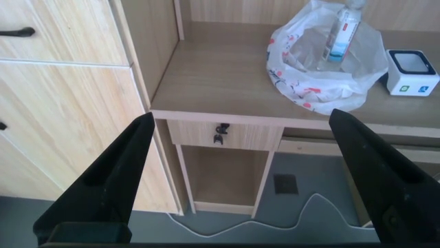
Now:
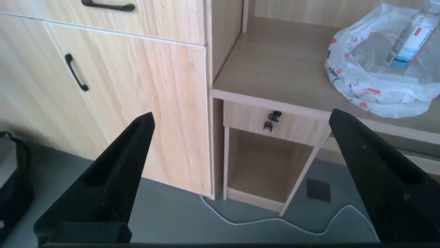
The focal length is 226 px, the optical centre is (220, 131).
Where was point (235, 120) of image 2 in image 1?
[184, 138]
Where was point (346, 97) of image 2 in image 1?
[290, 99]
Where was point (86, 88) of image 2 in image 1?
[3, 126]
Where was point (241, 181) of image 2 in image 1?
[207, 192]
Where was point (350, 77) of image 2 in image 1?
[291, 79]
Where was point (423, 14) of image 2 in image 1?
[347, 9]
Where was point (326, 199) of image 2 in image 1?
[294, 191]
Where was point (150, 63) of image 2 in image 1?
[73, 90]
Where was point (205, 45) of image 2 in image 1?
[131, 65]
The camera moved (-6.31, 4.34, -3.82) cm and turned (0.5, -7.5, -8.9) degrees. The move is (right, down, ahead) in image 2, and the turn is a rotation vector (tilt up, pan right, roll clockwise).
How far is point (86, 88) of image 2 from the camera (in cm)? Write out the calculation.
Same point in image 1: (3, 126)
Lens distortion: small
Without the rotation = (3, 126) rotated by (-0.5, 7.5, 8.9) degrees = (57, 101)
Disparity in x = 57 - 86 = -29 px
Pixels from centre = 57 - 220 = -163 px
Depth = (focal length × move right - pixels from centre × move ahead) / disparity = (226 × (-6.31) - (-163) × (-3.82)) / (-29) = (-1426.06 - 622.66) / (-29) = -2048.72 / (-29) = 70.6 cm
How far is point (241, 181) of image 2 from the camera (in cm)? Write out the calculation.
Same point in image 1: (207, 192)
Lens distortion: small
Without the rotation = (207, 192) rotated by (-0.5, 7.5, 8.9) degrees = (227, 194)
Disparity in x = 227 - 241 = -14 px
Pixels from centre = 227 - 220 = 7 px
Depth = (focal length × move right - pixels from centre × move ahead) / disparity = (226 × (-6.31) - 7 × (-3.82)) / (-14) = (-1426.06 - (-26.74)) / (-14) = -1399.32 / (-14) = 100.0 cm
